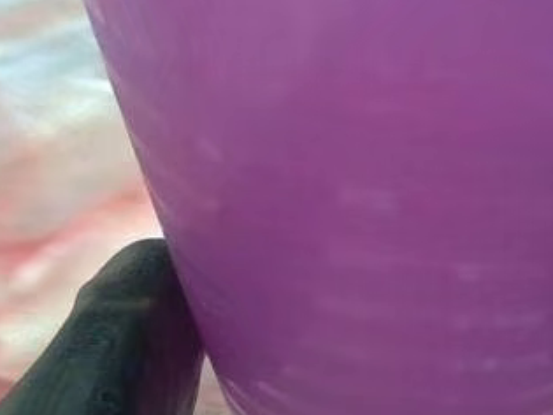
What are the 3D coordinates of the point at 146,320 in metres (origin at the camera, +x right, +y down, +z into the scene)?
(-0.013, 0.012, 0.074)

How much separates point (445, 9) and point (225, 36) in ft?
0.052

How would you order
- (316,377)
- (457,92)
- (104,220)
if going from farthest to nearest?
1. (104,220)
2. (316,377)
3. (457,92)

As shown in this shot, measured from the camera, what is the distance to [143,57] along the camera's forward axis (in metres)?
0.058

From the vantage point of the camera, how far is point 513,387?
0.222 ft

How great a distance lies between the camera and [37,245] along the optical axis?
0.554ft

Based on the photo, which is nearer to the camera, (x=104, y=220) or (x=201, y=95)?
(x=201, y=95)

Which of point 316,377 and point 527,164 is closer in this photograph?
point 527,164

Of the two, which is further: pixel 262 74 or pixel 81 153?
pixel 81 153

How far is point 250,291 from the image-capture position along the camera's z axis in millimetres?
66

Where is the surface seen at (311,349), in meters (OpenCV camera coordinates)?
(0.003, 0.013, 0.068)

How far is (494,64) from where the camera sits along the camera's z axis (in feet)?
0.158

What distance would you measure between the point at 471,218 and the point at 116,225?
0.424 feet

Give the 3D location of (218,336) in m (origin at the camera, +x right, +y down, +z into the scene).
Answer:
(-0.006, 0.014, 0.079)

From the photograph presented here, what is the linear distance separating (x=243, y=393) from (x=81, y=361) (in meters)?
0.024

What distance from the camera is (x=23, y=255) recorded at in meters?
0.167

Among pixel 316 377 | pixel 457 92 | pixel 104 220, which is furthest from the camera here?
pixel 104 220

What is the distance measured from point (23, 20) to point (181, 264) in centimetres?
20.3

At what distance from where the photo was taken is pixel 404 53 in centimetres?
4.9

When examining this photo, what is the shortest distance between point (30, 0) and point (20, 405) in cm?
22.6

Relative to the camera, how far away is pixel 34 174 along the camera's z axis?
0.620 ft

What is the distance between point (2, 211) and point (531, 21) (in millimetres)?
155

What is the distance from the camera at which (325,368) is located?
2.71 inches
